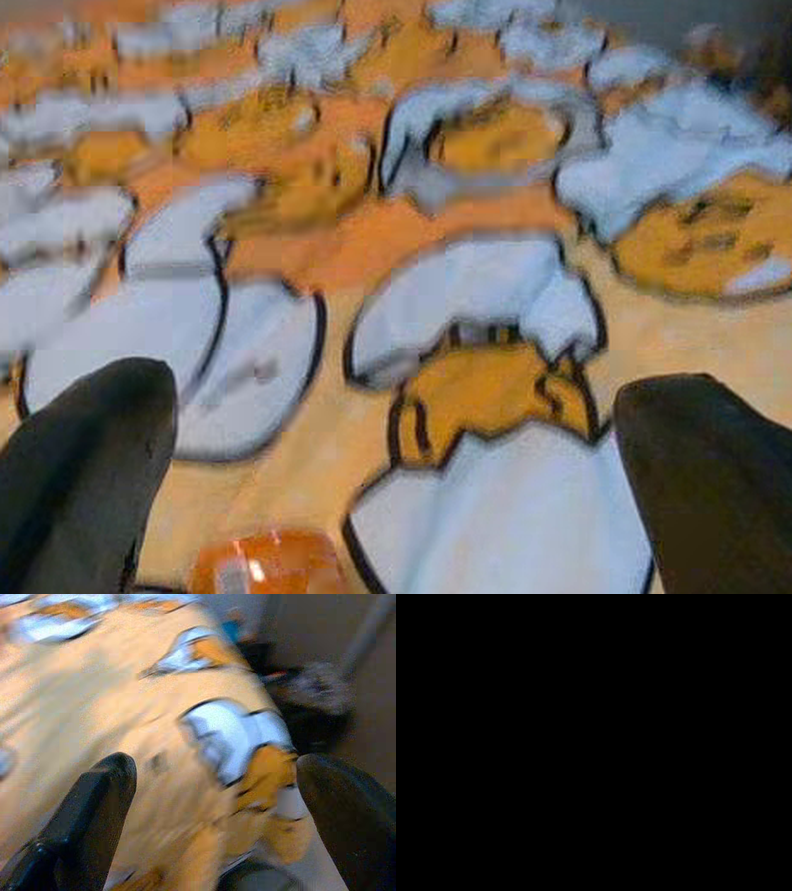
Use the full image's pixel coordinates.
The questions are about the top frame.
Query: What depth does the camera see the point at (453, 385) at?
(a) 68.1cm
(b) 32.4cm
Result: b
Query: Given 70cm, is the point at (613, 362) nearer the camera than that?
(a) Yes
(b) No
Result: a
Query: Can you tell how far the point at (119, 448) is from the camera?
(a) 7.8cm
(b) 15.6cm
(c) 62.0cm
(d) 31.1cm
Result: a
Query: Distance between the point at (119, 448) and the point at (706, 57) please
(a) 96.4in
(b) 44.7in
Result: b
